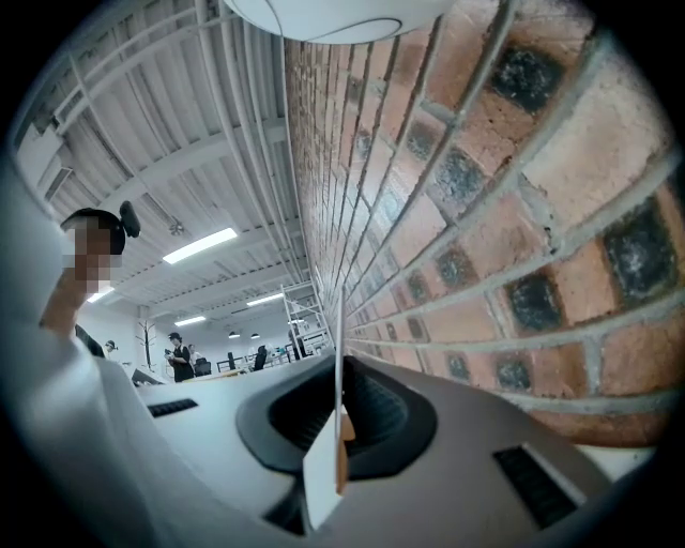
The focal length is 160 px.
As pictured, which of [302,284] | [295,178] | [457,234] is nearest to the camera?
[457,234]

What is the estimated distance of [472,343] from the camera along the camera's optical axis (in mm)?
141

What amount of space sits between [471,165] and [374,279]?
0.957 feet

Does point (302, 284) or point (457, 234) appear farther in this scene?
point (302, 284)

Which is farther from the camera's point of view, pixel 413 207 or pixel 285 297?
pixel 285 297

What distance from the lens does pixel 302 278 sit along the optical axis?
14.219 feet

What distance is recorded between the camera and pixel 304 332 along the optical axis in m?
3.014

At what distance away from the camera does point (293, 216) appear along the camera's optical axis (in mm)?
2774

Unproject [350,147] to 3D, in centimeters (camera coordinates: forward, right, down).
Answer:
(27.5, 1.7, -24.8)

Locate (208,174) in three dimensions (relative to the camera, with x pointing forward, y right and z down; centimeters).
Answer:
(148.0, -166.0, -120.0)

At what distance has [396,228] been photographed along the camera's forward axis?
0.758ft

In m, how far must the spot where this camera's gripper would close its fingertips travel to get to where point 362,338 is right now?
0.587

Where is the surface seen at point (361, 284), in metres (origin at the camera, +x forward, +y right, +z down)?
(0.464, 0.056, 0.037)

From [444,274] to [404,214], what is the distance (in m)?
0.095

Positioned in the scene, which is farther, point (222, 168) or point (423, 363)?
point (222, 168)

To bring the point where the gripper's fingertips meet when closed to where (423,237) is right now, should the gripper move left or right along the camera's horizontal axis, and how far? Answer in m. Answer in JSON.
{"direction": "right", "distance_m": 0.107}

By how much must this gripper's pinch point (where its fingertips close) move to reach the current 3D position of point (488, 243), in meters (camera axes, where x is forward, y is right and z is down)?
(0.001, 0.130, -0.077)

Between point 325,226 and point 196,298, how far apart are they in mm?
4868

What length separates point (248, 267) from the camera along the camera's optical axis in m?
3.668

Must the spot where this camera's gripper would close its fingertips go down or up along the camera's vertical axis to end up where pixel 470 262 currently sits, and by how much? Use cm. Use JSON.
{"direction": "up", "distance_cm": 6.1}

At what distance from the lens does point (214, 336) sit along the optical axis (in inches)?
163.52

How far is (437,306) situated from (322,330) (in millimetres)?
2895

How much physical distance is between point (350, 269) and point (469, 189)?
43.3 centimetres

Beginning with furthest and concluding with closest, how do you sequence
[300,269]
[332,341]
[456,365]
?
[300,269] → [332,341] → [456,365]

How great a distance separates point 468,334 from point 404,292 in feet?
0.406

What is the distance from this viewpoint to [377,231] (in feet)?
0.948

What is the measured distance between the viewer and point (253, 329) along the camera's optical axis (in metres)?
4.315
